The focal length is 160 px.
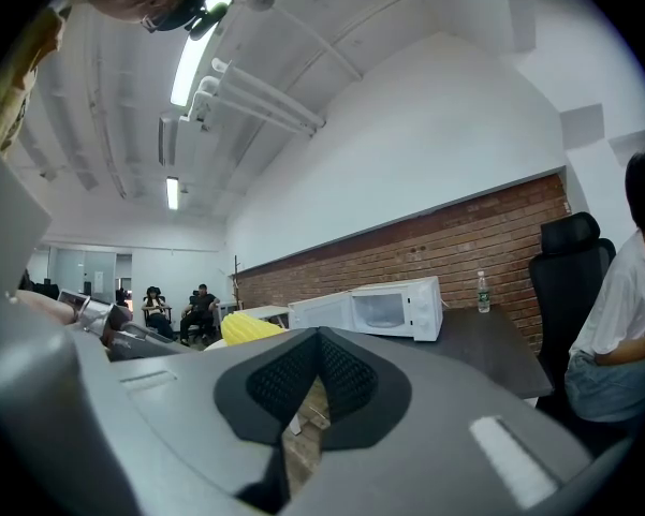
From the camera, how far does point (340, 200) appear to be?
54.16 inches

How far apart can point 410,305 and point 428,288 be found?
116mm

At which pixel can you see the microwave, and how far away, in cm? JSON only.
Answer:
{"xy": [381, 309], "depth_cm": 102.5}

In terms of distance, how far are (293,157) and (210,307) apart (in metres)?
3.32

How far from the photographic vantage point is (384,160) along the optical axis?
1.07 metres

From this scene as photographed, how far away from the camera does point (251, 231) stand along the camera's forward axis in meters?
2.77

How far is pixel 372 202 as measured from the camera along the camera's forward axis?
1162 mm

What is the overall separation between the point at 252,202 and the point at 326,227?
6.621 feet

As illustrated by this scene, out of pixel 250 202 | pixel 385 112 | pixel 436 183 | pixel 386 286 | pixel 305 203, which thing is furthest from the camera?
pixel 250 202

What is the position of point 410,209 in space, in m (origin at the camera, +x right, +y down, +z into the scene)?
(0.585, -0.316, 0.969)

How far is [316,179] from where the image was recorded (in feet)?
5.24

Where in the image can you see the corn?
(248, 326)

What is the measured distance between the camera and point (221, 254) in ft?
13.13

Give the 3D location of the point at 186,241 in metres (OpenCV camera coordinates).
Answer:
(-3.509, -0.376, 3.441)

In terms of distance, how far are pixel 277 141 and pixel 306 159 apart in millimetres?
775

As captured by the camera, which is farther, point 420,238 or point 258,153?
point 258,153

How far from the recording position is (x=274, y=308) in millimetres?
2155

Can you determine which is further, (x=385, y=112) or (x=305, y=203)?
(x=305, y=203)

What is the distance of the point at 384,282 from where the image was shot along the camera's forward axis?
4.078 ft
